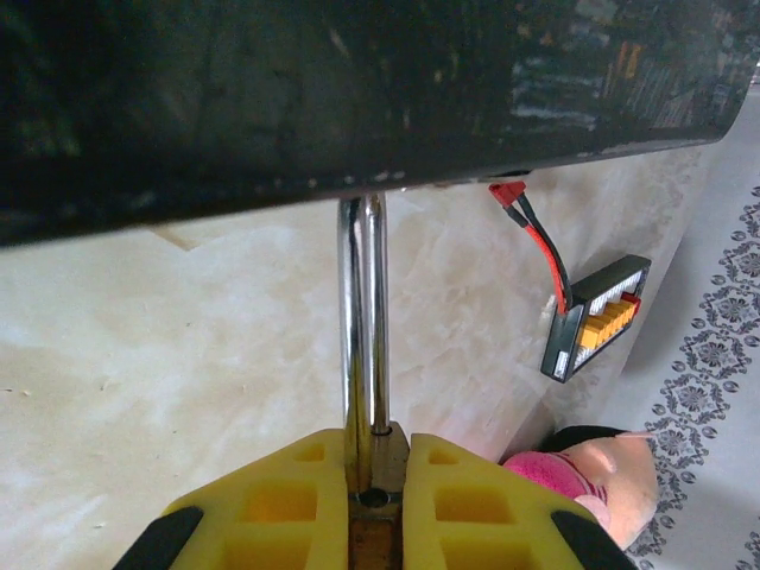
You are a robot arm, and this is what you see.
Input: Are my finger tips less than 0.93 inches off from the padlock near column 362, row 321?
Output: No
